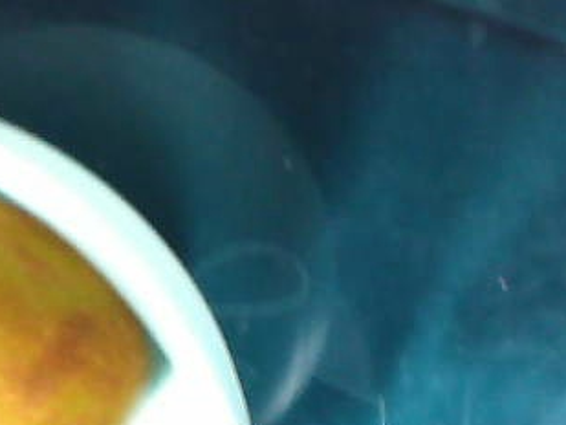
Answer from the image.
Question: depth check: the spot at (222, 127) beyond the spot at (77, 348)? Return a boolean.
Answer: true

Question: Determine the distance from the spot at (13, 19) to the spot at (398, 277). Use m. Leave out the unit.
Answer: 0.076

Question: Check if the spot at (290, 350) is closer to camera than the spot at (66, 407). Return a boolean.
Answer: false

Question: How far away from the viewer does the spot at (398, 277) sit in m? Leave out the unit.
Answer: 0.139

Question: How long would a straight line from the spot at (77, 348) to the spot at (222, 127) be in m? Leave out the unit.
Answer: 0.050

